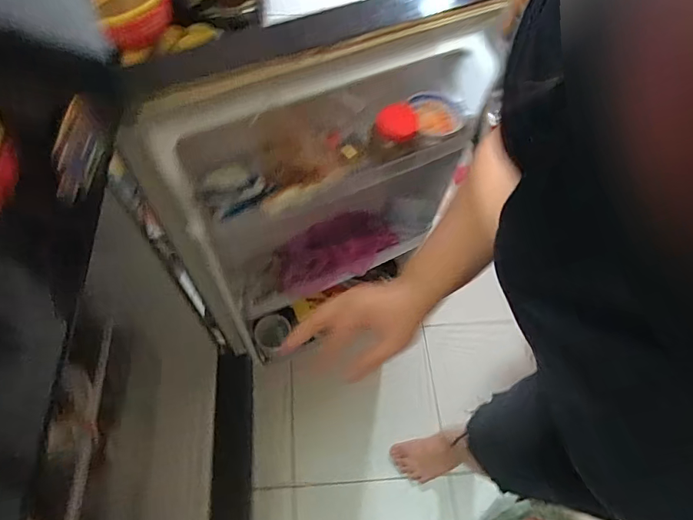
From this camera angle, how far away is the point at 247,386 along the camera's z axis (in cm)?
129.1

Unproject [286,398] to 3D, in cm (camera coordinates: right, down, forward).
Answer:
(-18.0, 40.8, 128.5)

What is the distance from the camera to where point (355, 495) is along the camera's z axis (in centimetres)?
115.9

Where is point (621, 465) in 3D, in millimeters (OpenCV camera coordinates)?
(165, 123, 267)

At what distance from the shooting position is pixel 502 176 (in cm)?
43.3

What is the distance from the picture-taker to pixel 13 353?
70.3 centimetres

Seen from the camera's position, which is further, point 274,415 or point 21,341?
point 274,415

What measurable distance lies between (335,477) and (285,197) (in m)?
0.89

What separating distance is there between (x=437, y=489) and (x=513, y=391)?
563mm

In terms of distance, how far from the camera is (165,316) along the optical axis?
1.19m

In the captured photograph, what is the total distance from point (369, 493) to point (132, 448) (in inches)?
24.43

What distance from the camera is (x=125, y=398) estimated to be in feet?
3.62

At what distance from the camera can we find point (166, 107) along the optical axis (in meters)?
0.44

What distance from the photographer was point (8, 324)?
0.68m

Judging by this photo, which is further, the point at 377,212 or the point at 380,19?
the point at 377,212

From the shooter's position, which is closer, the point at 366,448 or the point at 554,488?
the point at 554,488

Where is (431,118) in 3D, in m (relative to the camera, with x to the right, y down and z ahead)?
(0.123, -0.207, 0.628)

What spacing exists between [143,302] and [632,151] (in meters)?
1.10

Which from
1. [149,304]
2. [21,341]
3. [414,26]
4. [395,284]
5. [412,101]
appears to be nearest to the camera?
[395,284]

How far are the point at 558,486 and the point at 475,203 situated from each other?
485mm

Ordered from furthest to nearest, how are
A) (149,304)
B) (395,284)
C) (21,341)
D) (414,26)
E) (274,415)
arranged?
1. (274,415)
2. (149,304)
3. (21,341)
4. (414,26)
5. (395,284)

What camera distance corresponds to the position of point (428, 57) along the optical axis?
545 mm

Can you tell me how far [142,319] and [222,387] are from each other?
12.03 inches
